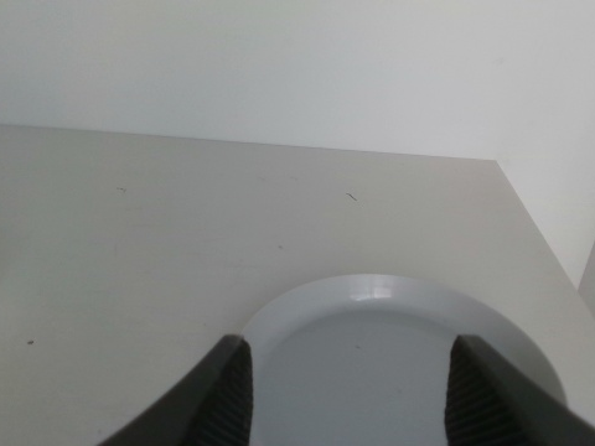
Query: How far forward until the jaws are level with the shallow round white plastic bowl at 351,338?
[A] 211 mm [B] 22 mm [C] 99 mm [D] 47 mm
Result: A
